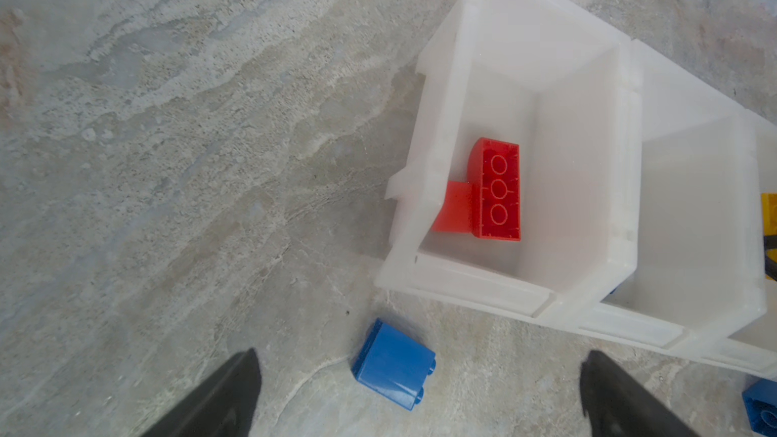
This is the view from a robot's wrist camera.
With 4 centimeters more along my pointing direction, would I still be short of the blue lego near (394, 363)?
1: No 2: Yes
2
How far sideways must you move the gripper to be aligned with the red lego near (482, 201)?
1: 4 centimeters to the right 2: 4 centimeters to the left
1
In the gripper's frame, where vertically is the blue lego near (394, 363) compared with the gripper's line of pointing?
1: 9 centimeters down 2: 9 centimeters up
1
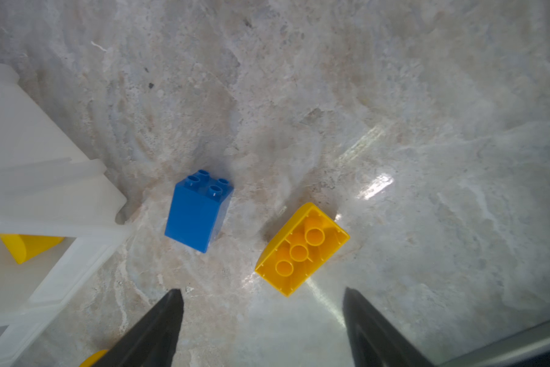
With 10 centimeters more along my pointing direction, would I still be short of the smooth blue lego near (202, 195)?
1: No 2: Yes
1
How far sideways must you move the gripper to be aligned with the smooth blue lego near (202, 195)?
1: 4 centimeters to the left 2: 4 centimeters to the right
1
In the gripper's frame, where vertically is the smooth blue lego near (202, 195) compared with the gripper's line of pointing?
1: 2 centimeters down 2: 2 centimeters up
2
